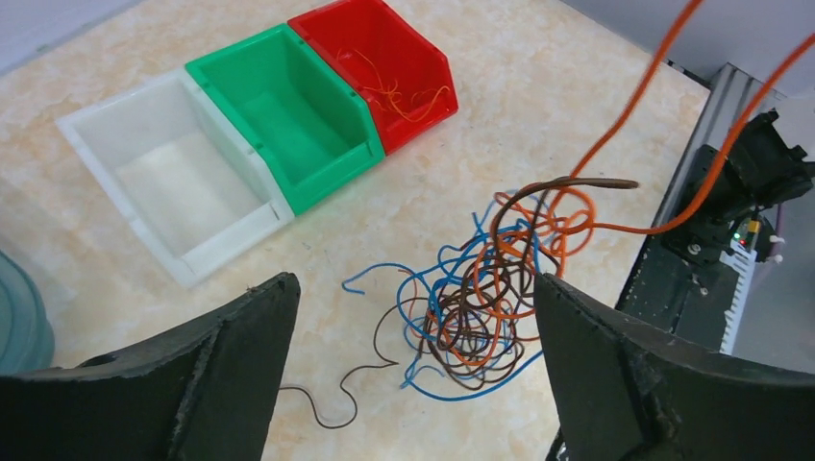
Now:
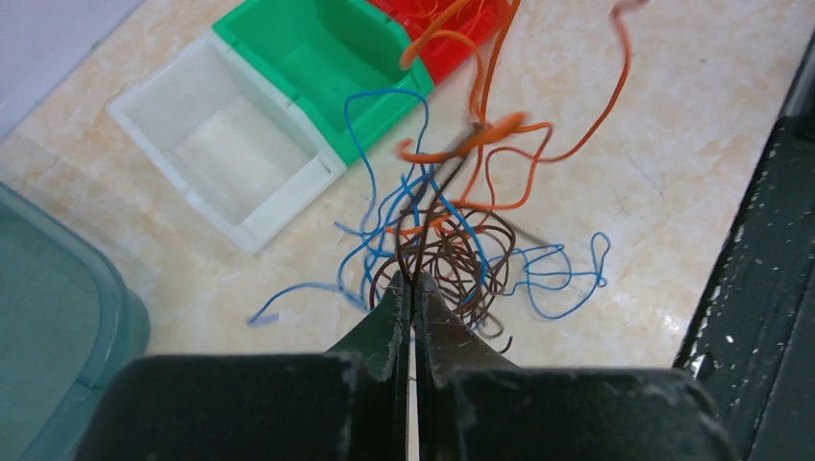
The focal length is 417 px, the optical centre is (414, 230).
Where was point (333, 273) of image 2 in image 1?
hidden
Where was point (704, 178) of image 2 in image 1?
[596, 268]
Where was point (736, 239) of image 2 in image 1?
hidden
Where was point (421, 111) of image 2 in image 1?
[370, 176]
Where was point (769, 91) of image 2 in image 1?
[646, 206]
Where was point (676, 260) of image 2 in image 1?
hidden
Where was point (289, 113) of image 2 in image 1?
[249, 160]
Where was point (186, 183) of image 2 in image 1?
[134, 210]
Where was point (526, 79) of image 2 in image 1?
[463, 163]
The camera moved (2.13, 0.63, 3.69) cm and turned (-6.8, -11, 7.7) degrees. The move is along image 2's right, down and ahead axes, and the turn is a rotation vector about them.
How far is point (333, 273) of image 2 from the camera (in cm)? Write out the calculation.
Same point in image 1: hidden, so can't triangulate
Depth by eye ≈ 38.8 cm
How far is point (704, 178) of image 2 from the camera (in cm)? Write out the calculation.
Same point in image 1: (596, 268)
Lens distortion: small
Corrected for the turn = (596, 268) rotated by (6.8, 11, -7.7) degrees = (702, 187)
Disparity in y = 187 - 178 = 9 px, too small to triangulate
Depth by eye ≈ 39.6 cm
